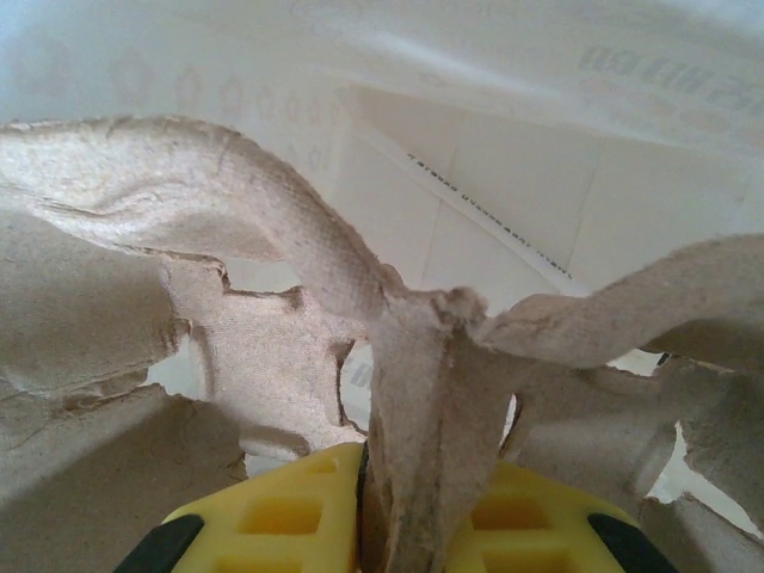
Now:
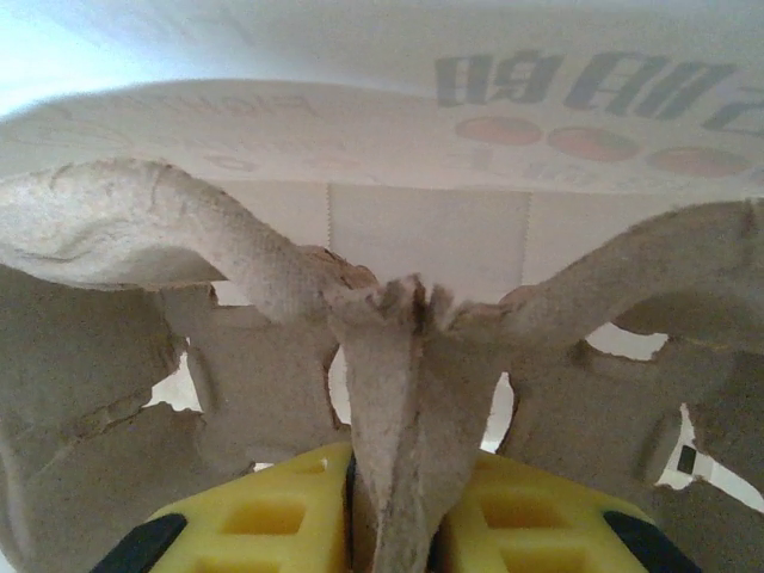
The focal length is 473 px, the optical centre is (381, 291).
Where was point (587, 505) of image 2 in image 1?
on the gripper
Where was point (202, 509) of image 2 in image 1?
on the gripper
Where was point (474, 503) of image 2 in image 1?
on the gripper
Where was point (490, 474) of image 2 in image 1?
on the gripper
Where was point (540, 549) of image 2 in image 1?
on the gripper
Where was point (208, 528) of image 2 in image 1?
on the gripper
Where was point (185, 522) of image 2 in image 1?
on the gripper
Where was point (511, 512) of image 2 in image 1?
on the gripper
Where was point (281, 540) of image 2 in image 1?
on the gripper
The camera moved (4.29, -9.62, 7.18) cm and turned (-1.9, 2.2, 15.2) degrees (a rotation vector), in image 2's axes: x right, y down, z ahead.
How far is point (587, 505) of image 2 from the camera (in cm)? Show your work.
In image 1: it moves with the camera, so can't triangulate
Estimated depth ≈ 6.4 cm
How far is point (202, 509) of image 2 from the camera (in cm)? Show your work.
In image 1: it moves with the camera, so can't triangulate
Estimated depth ≈ 6.5 cm
